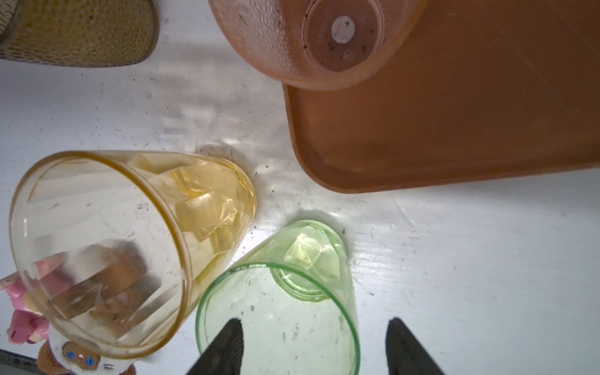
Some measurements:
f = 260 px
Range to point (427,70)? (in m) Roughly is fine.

approximately 0.14 m

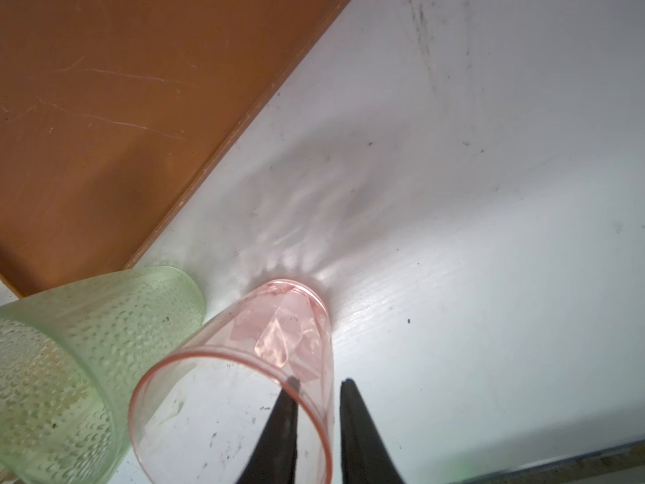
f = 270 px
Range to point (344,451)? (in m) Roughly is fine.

approximately 0.08 m

